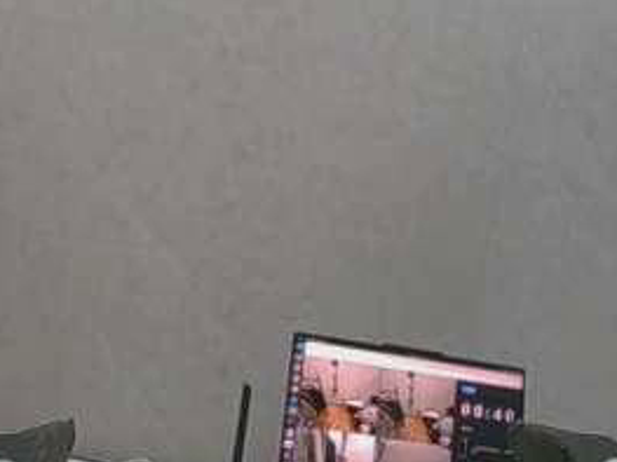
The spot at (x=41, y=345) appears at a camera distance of 1.4 m.
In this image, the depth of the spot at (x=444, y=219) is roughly 1.5 m.
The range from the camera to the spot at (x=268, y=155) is 1.4 m.
